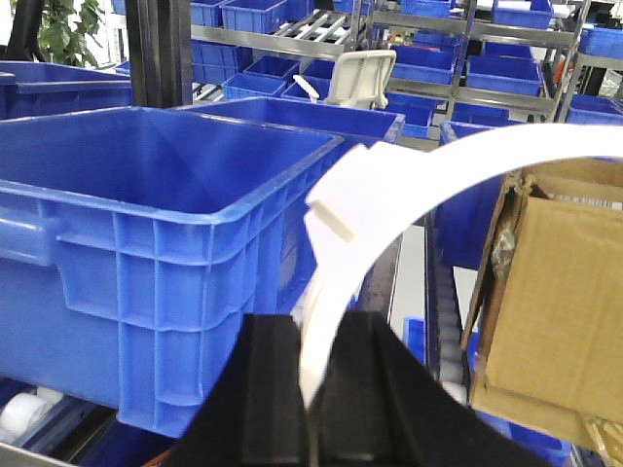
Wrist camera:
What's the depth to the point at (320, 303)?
10.2 cm.
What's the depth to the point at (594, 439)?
35.9 cm.
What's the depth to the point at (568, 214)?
32.9 cm.
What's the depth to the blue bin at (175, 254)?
29.8 cm.
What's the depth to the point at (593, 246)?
32.7 cm.
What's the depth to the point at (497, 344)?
37.2 cm.
